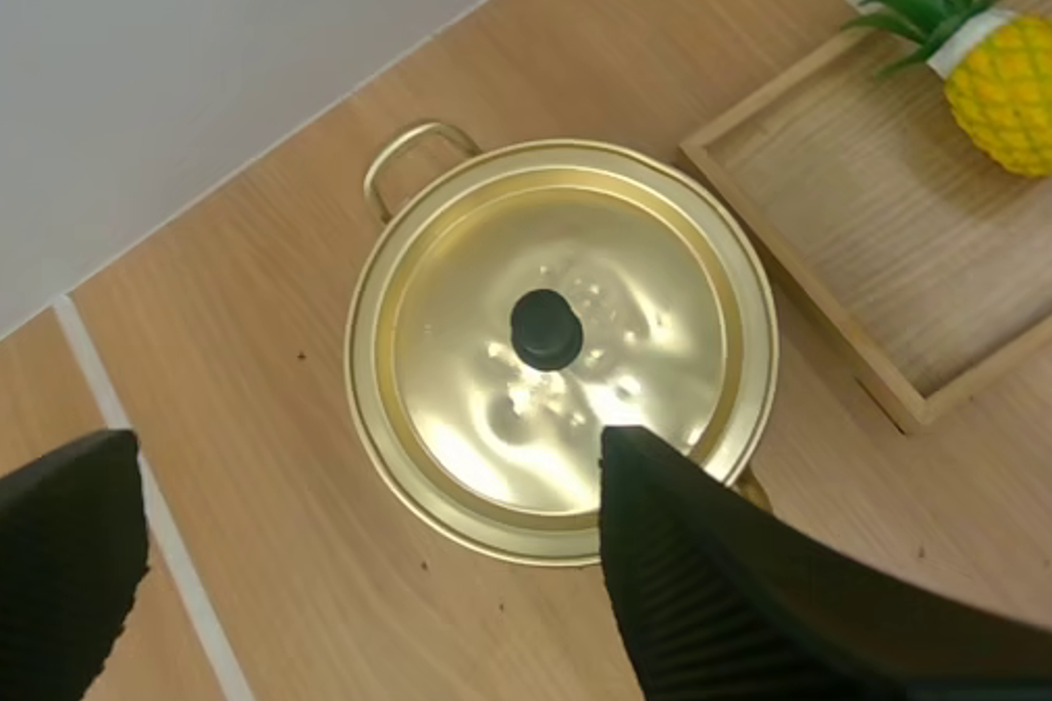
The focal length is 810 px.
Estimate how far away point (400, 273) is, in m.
0.34
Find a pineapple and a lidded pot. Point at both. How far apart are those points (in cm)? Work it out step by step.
Pineapple: pixel (1023, 92), depth ≈ 31.9 cm
Lidded pot: pixel (562, 342), depth ≈ 29.6 cm
Gap across the image ≈ 21.1 cm
Depth gap = 31.9 - 29.6 = 2.3 cm
Distance = √(gap across the image² + depth gap²) = √(21.1² + 2.3²) = 21.2 cm
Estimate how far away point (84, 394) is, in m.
0.44
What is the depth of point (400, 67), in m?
0.46
